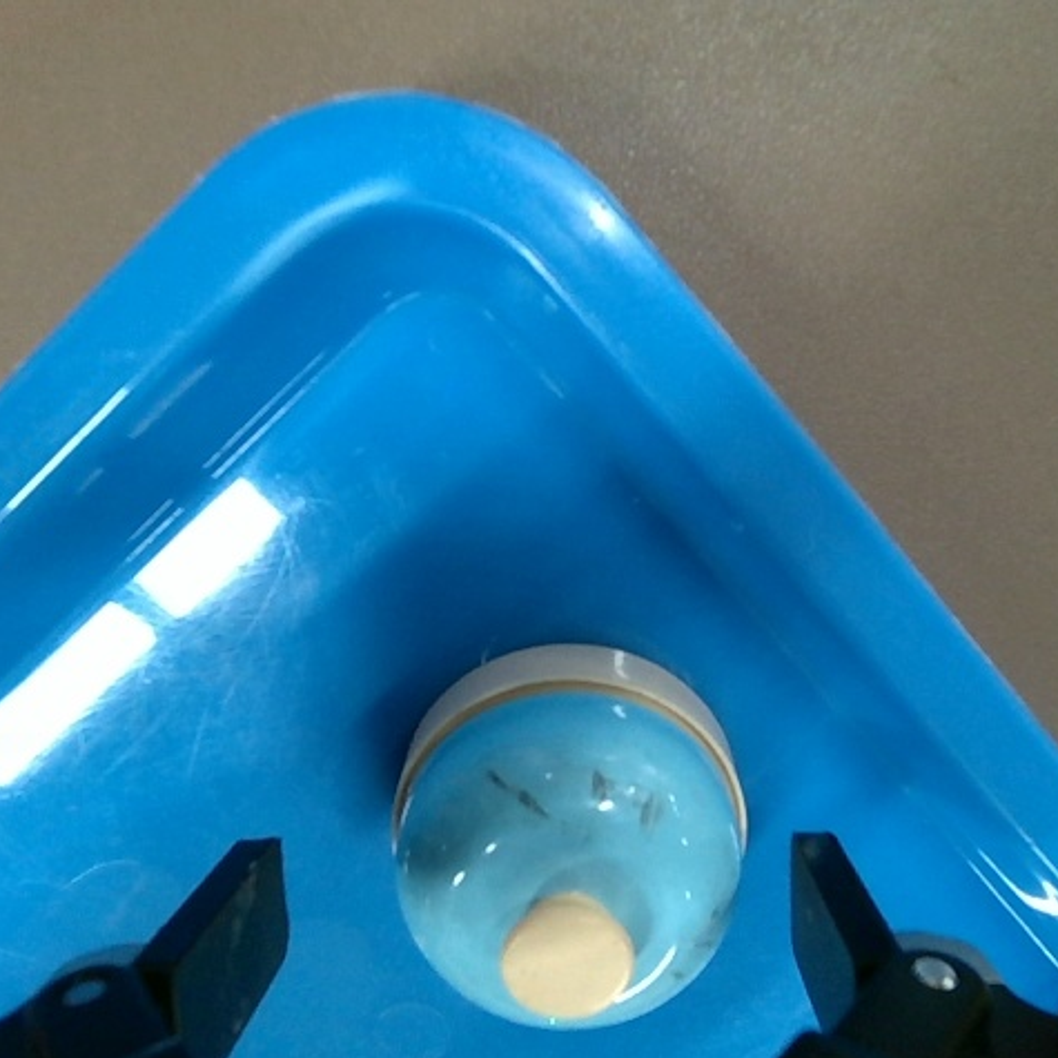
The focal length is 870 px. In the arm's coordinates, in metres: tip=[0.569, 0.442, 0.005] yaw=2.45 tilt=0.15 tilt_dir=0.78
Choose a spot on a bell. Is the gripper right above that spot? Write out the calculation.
Bell: at (571, 834)
Going straight down, the gripper lands at: (536, 851)
Gap right in the picture ~ 0.009 m
Gap up in the picture ~ 0.023 m
Picture right, in the arm's axes = (cos(yaw), sin(yaw)) = (cos(2.45), sin(2.45)) = (-0.770, 0.638)
Picture up, in the arm's axes = (-sin(yaw), cos(yaw)) = (-0.638, -0.770)
Move = gap right * picture right + gap up * picture up = 0.009 * (-0.770, 0.638) + 0.023 * (-0.638, -0.770) = (-0.022, -0.012) m
New position = tip + move = (0.569, 0.442) + (-0.022, -0.012) = (0.547, 0.430) m
Length of the move = sqrt((-0.022)**2 + (-0.012)**2) = 0.025 m
Lined up (within 0.02 m)? 0.025 >= 0.02, so no
